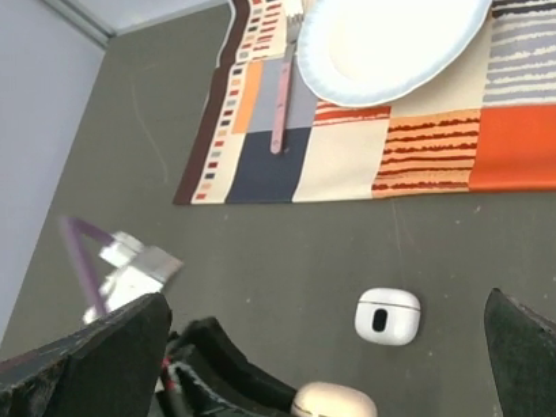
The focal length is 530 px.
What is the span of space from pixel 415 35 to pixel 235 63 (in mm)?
256

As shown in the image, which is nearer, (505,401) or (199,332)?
(505,401)

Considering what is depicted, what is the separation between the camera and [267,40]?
67.4 centimetres

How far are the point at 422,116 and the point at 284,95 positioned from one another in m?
0.174

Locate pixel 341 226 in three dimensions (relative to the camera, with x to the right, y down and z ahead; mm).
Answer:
(61, 17, 501)

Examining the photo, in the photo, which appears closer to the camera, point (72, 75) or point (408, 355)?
point (408, 355)

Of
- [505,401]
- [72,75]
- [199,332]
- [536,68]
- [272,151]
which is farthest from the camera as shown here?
[72,75]

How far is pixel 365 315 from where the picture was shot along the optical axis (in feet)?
1.393

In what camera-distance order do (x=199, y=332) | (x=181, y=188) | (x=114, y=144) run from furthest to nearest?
1. (x=114, y=144)
2. (x=181, y=188)
3. (x=199, y=332)

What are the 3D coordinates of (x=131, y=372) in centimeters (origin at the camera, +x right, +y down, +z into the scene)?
(-3.3, 3.8, 12.5)

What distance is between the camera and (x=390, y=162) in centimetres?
49.2

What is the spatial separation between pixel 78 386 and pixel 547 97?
437 mm

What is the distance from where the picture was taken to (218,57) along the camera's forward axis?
72.0cm

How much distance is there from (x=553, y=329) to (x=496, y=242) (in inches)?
12.63

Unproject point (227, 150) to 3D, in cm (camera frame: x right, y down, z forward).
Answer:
(-5.7, -6.8, 63.6)

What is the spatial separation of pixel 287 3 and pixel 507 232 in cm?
41.2

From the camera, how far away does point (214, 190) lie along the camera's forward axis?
621mm

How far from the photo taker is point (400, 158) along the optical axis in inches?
19.21

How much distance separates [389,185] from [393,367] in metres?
0.161

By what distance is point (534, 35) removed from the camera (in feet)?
1.496

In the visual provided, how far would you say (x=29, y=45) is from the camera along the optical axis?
0.856 meters

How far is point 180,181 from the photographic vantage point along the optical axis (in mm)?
663
